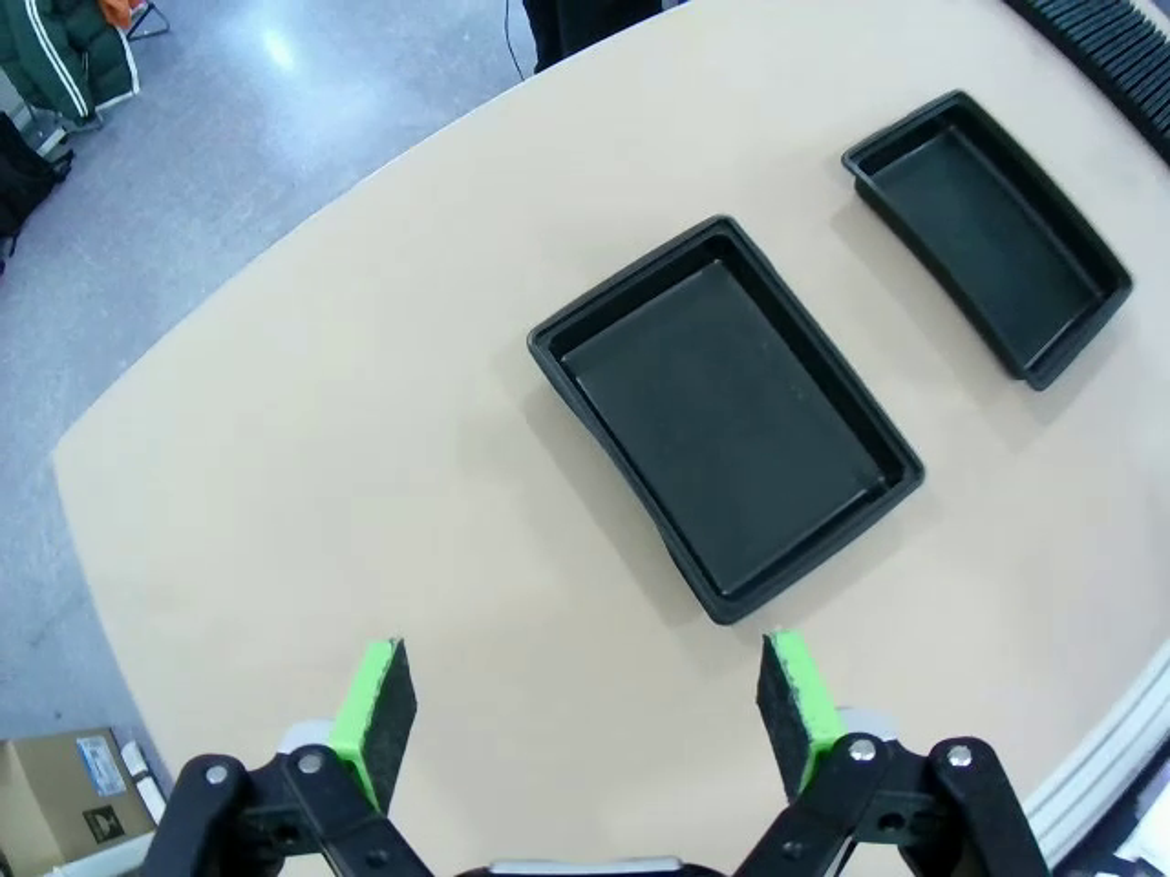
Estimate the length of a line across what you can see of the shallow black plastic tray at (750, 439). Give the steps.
Physical size ≈ 18.7 cm
Edges: (629, 266), (827, 556)
Size in pixels = √((827 − 629)² + (556 − 266)²) = 351 px
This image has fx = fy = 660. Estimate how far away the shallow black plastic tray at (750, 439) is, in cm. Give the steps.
Distance from the camera = focal length × physical size ÷ size in pixels = 660 × 18.7 ÷ 351 = 35.2 cm
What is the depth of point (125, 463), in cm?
39.7
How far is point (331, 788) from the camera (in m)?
0.09
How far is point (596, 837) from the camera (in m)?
0.32
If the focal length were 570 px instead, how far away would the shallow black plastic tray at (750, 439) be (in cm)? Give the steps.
Distance from the camera = focal length × physical size ÷ size in pixels = 570 × 18.7 ÷ 351 = 30.4 cm
